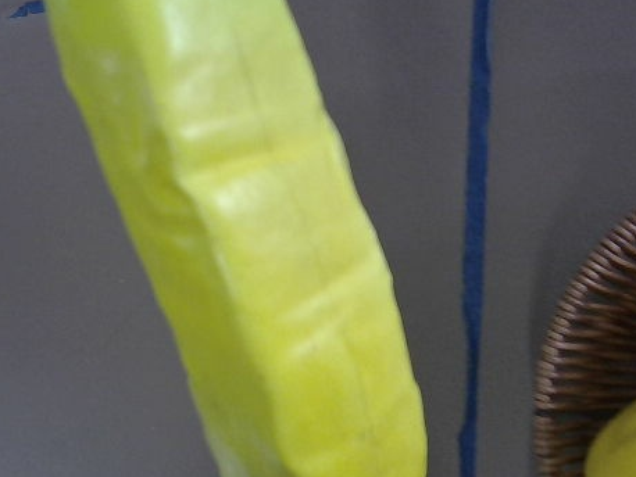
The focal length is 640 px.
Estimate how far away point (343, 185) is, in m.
0.120
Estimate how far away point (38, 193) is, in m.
0.482
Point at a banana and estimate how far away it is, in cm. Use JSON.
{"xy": [190, 79], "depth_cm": 10.5}
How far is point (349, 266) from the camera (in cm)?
11.9
